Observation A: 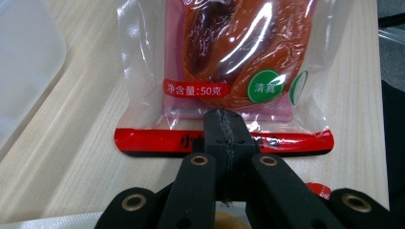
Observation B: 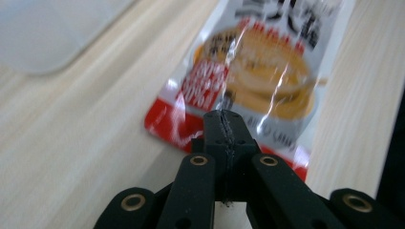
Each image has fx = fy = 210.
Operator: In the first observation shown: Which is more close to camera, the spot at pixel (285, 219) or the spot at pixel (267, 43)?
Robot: the spot at pixel (285, 219)
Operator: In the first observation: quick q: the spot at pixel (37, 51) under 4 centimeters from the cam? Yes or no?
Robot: no
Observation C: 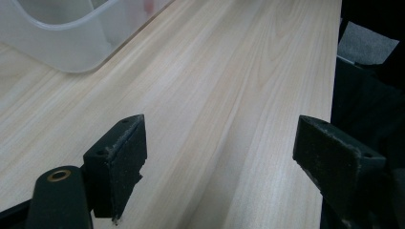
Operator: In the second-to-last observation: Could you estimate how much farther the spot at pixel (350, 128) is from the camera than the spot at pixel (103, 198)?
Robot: 2.7 centimeters
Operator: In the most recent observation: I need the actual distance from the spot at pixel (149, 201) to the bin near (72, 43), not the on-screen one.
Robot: 11.0 centimeters
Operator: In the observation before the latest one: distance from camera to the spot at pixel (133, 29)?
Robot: 14.3 centimeters
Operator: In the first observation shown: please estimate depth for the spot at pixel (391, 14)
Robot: 104.2 centimeters
